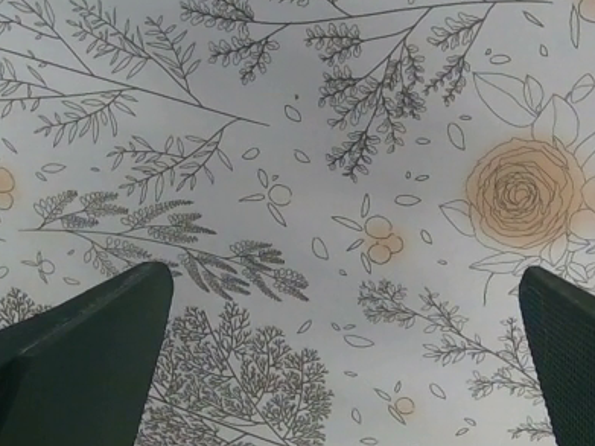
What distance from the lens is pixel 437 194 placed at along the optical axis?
20.5 cm

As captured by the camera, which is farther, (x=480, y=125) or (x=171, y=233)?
(x=171, y=233)

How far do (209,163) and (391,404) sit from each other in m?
0.114

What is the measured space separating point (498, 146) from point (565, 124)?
23 millimetres

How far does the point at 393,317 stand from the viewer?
220mm

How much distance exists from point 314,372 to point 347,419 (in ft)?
0.078

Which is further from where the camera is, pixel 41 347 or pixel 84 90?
pixel 84 90

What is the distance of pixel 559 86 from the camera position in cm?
18.8

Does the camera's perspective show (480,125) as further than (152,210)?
No

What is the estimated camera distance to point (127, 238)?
0.752ft

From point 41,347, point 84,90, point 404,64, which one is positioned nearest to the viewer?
point 41,347

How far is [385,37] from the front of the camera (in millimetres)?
194

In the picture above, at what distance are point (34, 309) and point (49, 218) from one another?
3.9 centimetres

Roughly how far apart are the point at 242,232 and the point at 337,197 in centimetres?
3.7

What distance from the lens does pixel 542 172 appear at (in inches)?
7.74

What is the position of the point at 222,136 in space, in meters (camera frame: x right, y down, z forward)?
(-0.026, -0.031, 0.212)

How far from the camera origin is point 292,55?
200 millimetres

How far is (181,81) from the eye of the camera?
0.687 feet

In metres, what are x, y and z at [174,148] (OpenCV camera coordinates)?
(-0.044, -0.027, 0.216)

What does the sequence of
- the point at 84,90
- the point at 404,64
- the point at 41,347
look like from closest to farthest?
1. the point at 41,347
2. the point at 404,64
3. the point at 84,90

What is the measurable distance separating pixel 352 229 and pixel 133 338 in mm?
105

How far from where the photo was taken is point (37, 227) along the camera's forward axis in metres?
0.234

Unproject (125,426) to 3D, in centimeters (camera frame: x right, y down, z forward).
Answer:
(-3.5, 4.1, 12.5)
